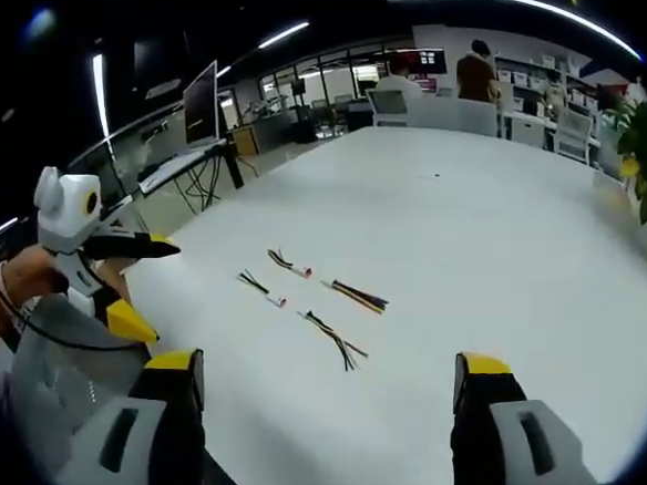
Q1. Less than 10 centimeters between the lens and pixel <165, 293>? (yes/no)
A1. No.

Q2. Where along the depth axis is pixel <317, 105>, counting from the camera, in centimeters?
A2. Roughly 482.7 centimeters.

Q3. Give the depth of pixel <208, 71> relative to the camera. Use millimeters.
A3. Roughly 477 millimeters.

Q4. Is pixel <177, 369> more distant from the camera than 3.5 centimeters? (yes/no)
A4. Yes.

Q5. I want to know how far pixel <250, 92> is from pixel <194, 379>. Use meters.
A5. Just about 6.477 meters.

